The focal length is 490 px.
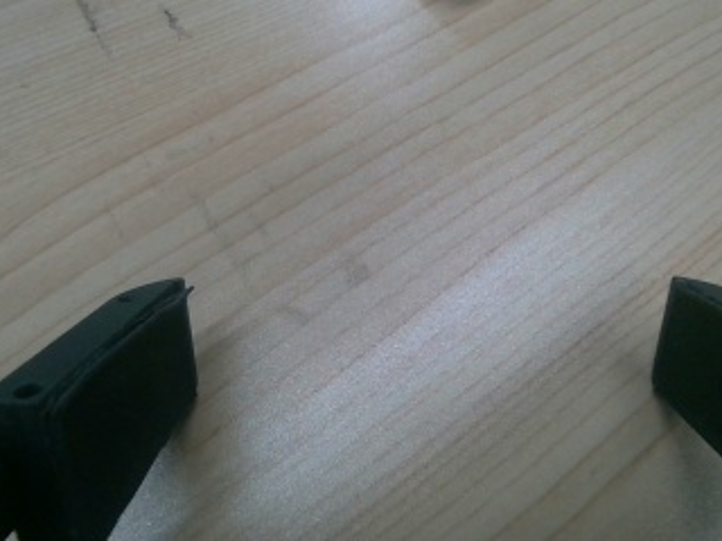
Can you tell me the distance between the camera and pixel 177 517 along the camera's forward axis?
0.090 m

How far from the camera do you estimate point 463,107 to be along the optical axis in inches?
5.17

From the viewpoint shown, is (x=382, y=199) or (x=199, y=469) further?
(x=382, y=199)

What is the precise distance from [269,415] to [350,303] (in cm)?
3.1

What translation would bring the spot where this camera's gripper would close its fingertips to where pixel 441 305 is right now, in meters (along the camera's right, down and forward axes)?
(0.006, 0.002, 0.001)

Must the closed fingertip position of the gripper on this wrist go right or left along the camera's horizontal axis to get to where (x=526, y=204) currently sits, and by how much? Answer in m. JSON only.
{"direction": "right", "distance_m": 0.029}

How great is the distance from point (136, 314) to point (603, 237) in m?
0.104

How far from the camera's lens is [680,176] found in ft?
0.395

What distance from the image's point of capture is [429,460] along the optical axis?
0.102 metres

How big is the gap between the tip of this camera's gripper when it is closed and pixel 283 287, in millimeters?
31

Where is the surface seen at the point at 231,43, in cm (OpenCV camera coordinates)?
(-3.8, -6.6, 14.3)

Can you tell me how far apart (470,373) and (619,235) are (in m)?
0.051

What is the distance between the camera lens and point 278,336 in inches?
4.42

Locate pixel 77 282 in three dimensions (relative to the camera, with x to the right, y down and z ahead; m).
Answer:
(-0.067, 0.003, 0.117)

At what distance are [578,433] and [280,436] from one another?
64mm

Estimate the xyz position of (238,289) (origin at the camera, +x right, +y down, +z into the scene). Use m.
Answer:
(-0.029, 0.005, 0.116)

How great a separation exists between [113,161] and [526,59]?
0.116 m

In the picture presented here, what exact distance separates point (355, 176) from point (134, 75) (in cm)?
7.2

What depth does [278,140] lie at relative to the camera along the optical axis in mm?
130

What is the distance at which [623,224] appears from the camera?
0.388 feet

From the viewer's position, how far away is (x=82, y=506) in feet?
0.206

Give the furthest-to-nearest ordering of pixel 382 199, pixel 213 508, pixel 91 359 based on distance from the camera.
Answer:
pixel 382 199 → pixel 213 508 → pixel 91 359

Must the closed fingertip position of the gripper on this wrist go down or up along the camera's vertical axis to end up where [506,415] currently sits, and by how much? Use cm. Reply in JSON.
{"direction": "down", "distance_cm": 2.5}

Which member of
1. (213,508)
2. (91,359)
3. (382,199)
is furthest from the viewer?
(382,199)

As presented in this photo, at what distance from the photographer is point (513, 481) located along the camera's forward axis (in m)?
0.100

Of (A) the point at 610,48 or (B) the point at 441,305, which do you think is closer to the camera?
(B) the point at 441,305

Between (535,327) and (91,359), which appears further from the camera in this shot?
(535,327)
